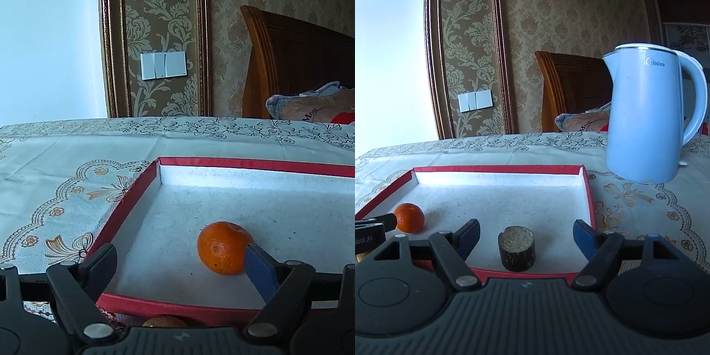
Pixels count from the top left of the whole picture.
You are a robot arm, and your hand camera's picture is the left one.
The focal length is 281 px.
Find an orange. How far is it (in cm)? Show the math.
Pixel: (222, 247)
Edges: (215, 272), (230, 223)
Span in the image = √((230 - 215)² + (272 - 223)²) = 51 px
Real span ≈ 3.8 cm
Distance = focal length × real span / span in the image = 281 × 3.8 / 51 = 20.9 cm
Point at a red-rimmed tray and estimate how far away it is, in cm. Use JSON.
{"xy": [124, 209], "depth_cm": 24.5}
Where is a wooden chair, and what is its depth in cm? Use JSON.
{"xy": [303, 56], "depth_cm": 125.3}
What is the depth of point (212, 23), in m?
1.010
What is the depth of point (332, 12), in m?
1.465
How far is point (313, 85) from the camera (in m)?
1.334
